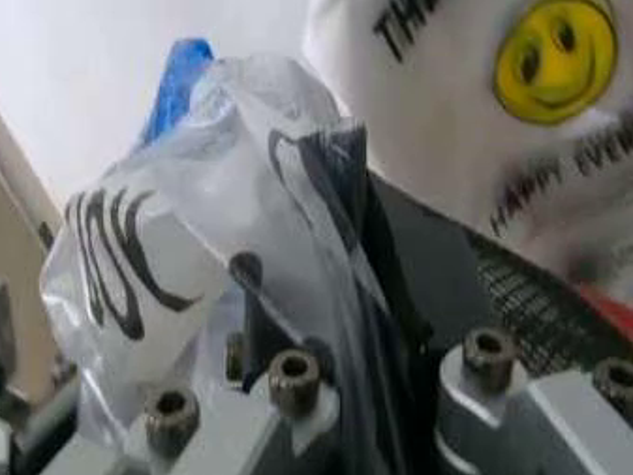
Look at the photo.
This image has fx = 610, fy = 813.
Question: How far does the surface at (x=566, y=168) lie from the point of view of this shot? (in centimeters) Answer in JSON.
Answer: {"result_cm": 43.8}

Question: Is the surface at (x=545, y=224) more than 100 cm from where the picture was taken? Answer in JSON.
Answer: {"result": false}

Question: Which sits in front relative to the camera, the surface at (x=378, y=29) or the surface at (x=124, y=72)? Answer in JSON.
Answer: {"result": "surface at (x=378, y=29)"}

Question: The surface at (x=395, y=32) — depth? (in centimeters) Answer in JSON.
Answer: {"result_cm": 43.8}

Question: I'd like to know the distance between the surface at (x=124, y=72) and the surface at (x=395, y=32). (in centimeters) Answer in JSON.
Answer: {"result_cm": 41.1}

Question: I'd like the distance from the camera to the surface at (x=327, y=171). (in centimeters) Answer in JSON.
Answer: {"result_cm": 12.5}

Question: Is the surface at (x=472, y=87) in excess of 100 cm from the lens? Answer in JSON.
Answer: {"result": false}

